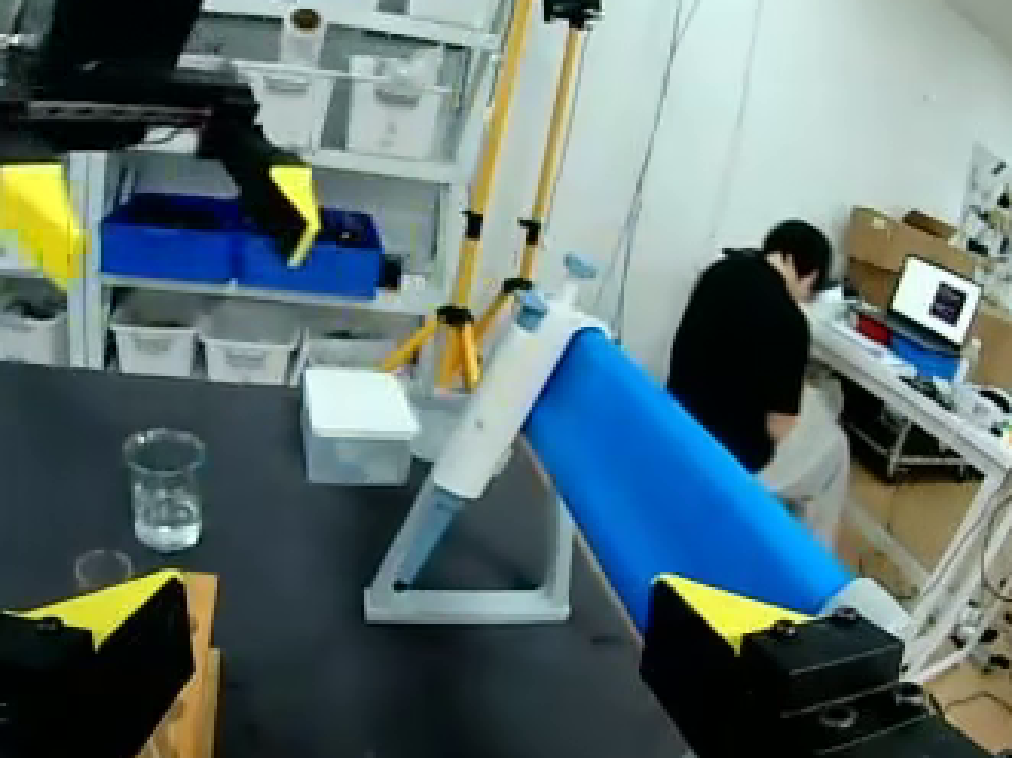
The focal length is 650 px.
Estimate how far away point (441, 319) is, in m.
1.90
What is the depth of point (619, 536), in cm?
23.9
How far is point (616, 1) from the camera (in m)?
2.20
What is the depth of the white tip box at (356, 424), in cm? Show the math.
Real size ~ 11.3 cm
Edges: (301, 424), (417, 424)
Size in the image = 417 - 301 = 116 px
Distance from the camera = focal length * real size / size in the image = 650 * 11.3 / 116 = 63.3 cm
